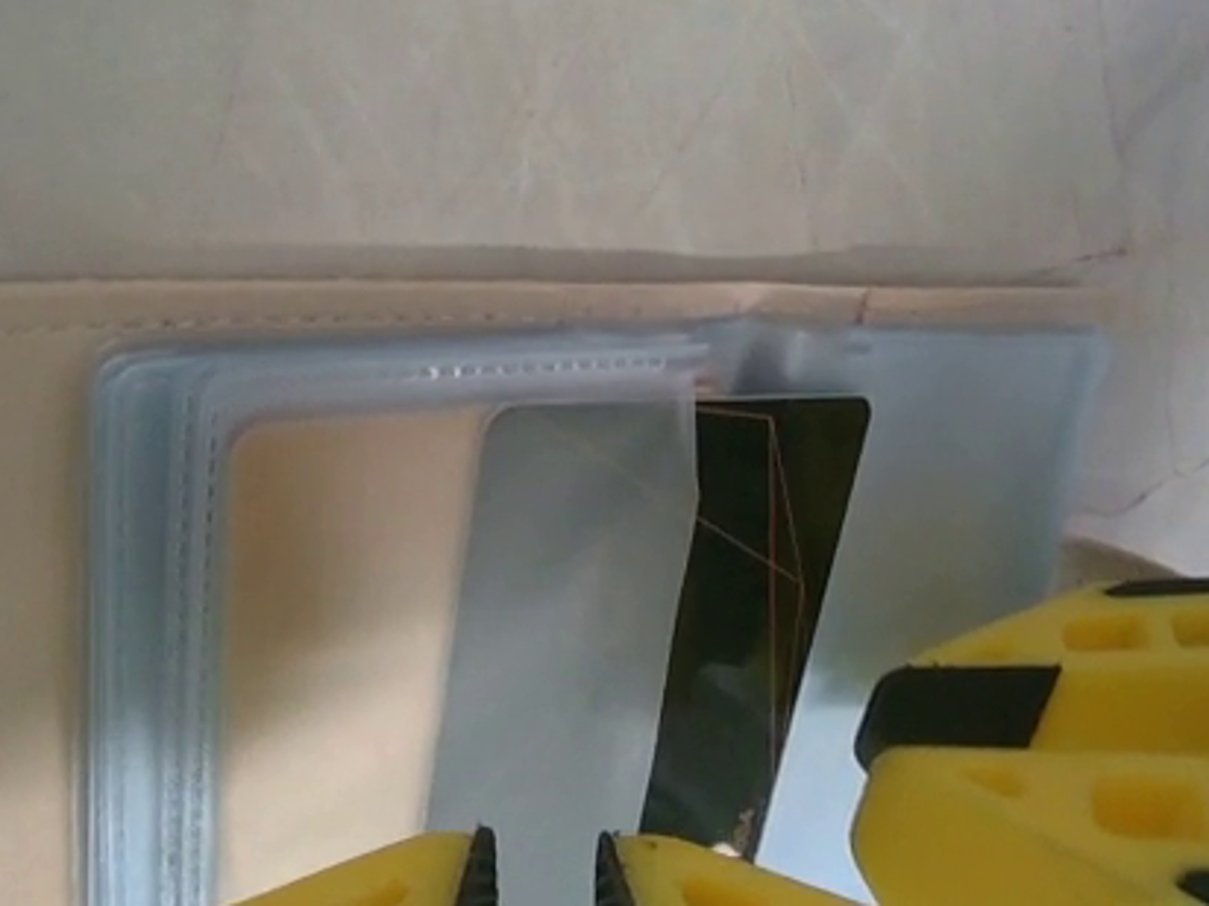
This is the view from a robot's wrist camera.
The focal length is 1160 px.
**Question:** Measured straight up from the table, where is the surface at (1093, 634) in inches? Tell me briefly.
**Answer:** It's 1.1 inches up.

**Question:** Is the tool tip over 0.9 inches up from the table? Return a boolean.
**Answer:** true

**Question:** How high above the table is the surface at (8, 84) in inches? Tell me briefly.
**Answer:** Its height is 0.0 inches.

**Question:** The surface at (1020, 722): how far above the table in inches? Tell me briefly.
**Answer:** It's 1.2 inches up.

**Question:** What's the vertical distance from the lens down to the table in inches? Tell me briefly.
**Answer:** The camera is at 3.7 inches.

